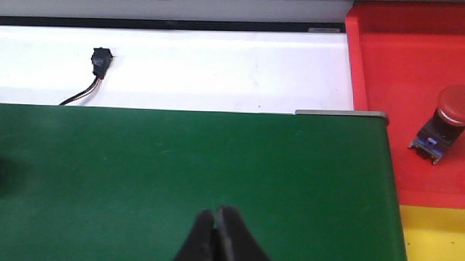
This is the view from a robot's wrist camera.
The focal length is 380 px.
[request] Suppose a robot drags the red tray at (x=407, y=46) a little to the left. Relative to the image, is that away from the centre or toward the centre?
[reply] Toward the centre.
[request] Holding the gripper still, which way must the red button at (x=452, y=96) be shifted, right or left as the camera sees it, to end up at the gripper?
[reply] Left.
